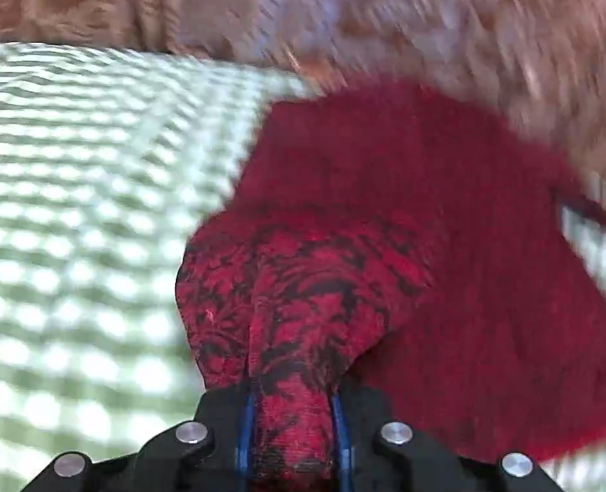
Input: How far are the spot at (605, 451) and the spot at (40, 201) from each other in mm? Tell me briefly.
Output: Straight line: 445 millimetres.
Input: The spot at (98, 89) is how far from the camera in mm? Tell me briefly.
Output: Looks like 375 millimetres.
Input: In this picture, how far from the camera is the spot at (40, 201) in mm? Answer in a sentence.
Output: The depth is 244 millimetres.
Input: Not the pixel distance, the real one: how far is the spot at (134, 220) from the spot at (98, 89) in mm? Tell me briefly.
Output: About 236 millimetres apart.
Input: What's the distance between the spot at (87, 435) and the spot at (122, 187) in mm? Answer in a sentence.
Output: My estimate is 177 millimetres.
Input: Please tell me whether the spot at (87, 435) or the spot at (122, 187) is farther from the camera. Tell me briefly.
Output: Looks like the spot at (122, 187).
